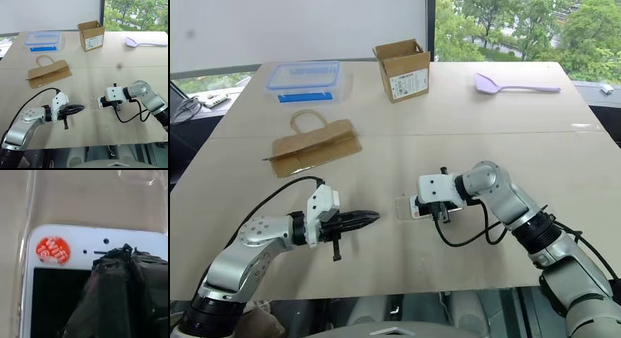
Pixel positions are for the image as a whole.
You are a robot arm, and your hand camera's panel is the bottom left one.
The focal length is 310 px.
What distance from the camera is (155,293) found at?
0.220 feet

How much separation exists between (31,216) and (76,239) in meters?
0.019

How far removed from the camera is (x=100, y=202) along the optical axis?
110 millimetres

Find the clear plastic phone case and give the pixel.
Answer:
(101,186)

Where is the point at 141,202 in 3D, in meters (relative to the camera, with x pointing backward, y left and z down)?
(-0.112, -0.022, -0.019)

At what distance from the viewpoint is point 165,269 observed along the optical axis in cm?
8.3

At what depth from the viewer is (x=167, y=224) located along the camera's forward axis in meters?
0.112

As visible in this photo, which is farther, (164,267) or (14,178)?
(14,178)

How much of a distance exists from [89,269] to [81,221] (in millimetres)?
20

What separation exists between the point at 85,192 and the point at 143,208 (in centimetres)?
2.3

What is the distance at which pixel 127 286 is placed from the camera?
78 millimetres

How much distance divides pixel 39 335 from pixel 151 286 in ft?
0.123

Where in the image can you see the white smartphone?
(61, 287)

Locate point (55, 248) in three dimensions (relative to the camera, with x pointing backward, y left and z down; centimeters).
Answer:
(-9.6, 0.9, -0.2)

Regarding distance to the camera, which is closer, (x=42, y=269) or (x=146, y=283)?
(x=146, y=283)

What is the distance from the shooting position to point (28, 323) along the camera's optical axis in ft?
0.294

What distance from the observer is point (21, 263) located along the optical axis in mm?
101

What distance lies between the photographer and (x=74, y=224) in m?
0.108
